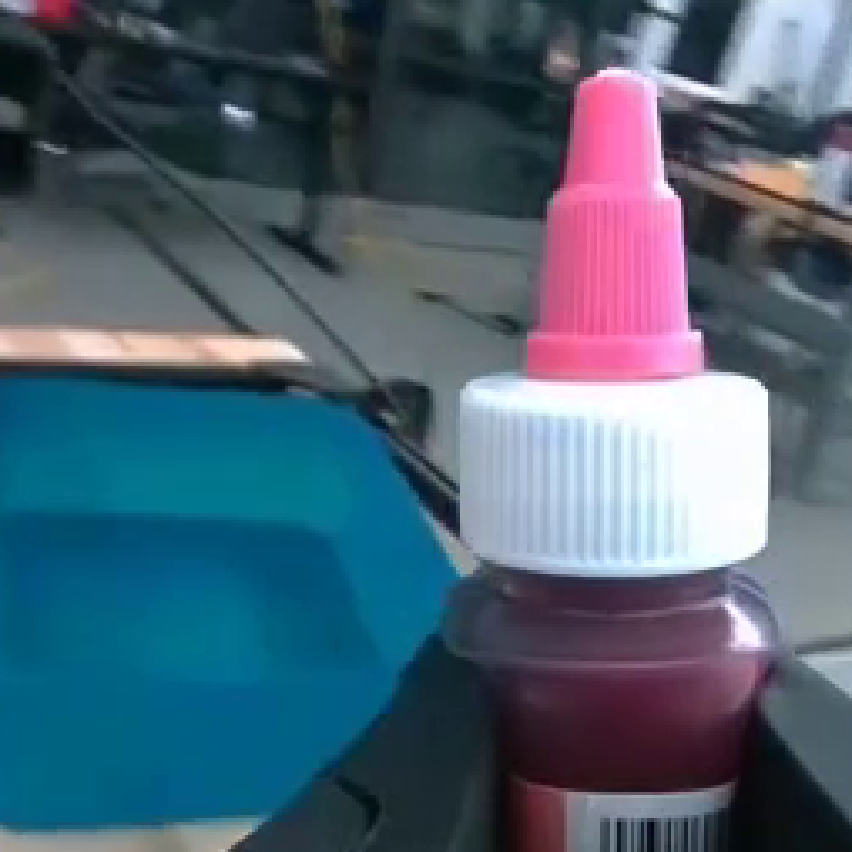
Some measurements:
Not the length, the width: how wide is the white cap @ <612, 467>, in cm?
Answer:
1.5 cm.
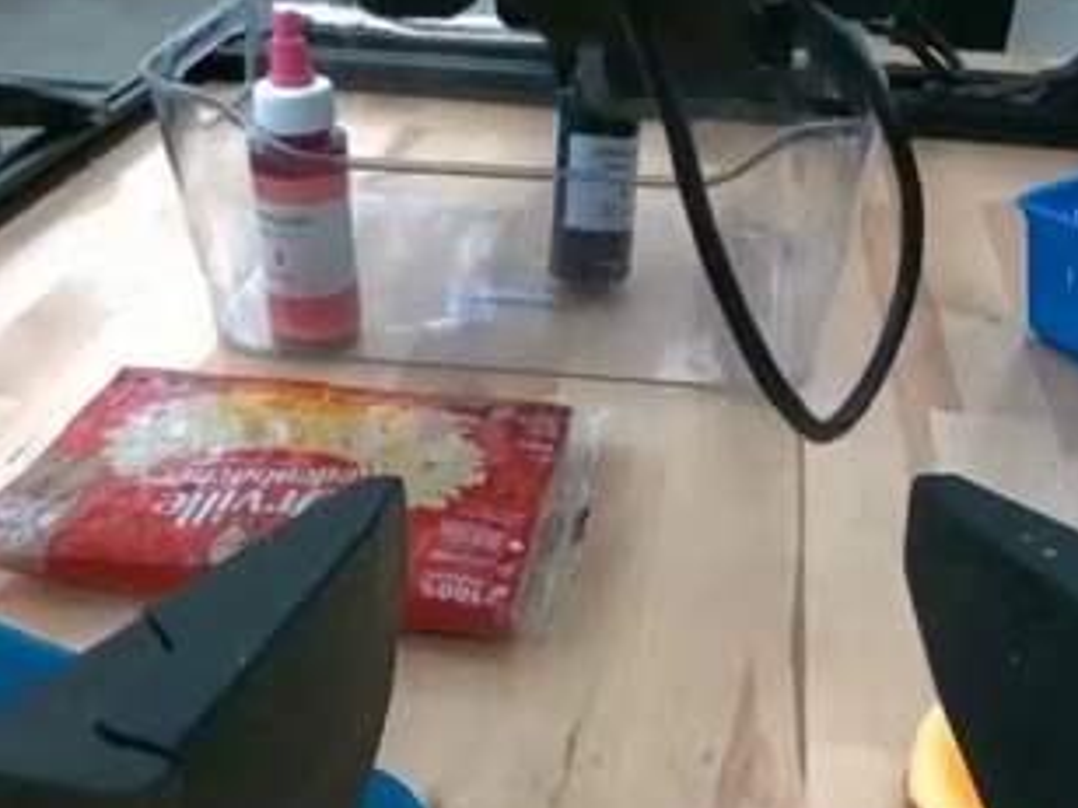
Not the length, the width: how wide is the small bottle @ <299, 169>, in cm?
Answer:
3.2 cm.
